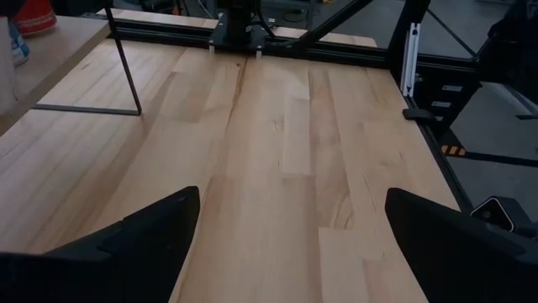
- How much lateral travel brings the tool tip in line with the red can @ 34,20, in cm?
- Just about 25.5cm left.
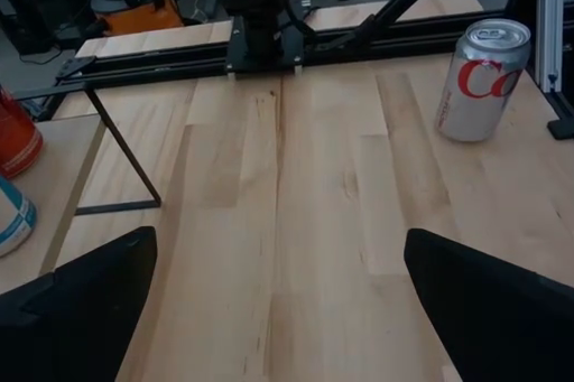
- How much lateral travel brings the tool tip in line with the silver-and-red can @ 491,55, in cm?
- Just about 21.7cm right.
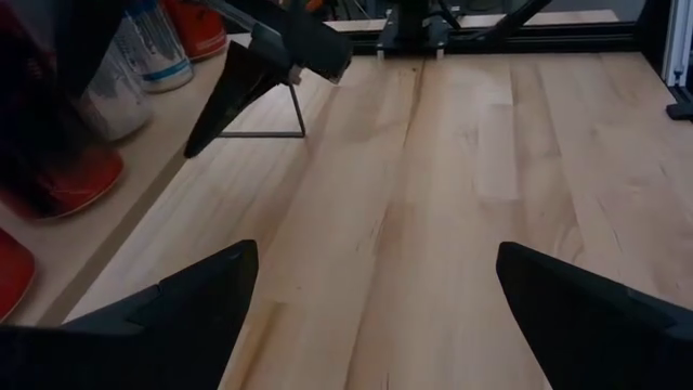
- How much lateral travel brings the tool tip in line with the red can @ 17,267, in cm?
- Just about 16.9cm left.
